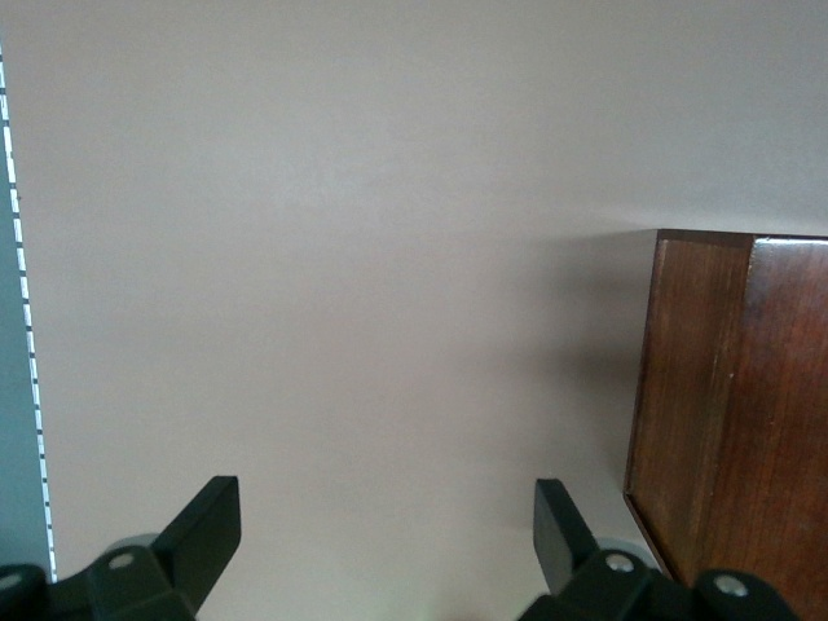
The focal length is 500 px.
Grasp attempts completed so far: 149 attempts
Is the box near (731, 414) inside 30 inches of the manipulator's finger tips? yes
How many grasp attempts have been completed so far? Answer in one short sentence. So far, 149 grasp attempts have been completed.
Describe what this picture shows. Two black gripper fingers reach up from the bottom edge in front of a plain pale surface, with a dark reddish-brown wooden box-like object on the right and a blue-grey strip with a dashed edge on the left.
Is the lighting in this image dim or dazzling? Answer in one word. Dim
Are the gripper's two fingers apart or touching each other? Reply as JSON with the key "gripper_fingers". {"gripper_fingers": "apart"}
